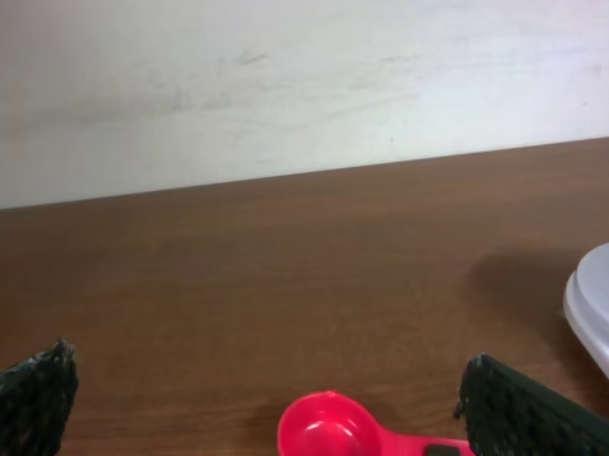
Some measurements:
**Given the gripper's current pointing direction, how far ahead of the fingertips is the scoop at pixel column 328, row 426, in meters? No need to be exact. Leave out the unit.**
0.10

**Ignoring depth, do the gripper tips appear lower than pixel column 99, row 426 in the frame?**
no

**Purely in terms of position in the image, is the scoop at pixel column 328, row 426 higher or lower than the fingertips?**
lower

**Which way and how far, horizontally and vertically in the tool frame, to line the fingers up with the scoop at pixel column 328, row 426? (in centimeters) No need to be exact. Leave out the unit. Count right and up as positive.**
+3, -14

